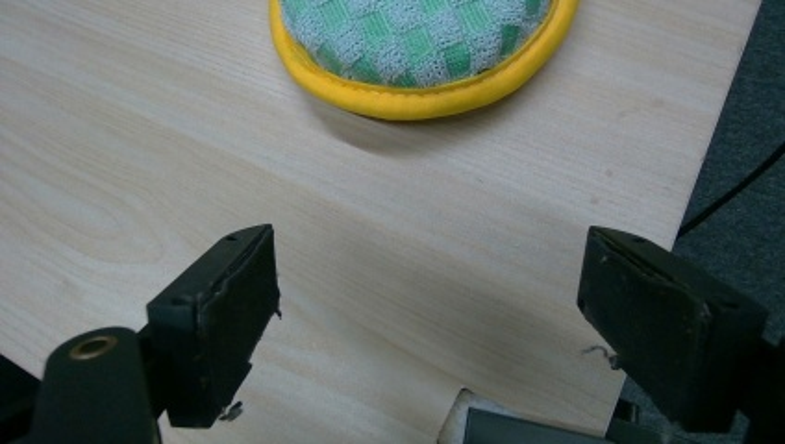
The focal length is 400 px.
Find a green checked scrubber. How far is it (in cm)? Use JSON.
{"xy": [402, 60], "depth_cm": 13.1}
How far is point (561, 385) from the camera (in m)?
0.13
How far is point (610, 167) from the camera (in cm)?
14.1
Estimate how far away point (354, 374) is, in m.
0.14
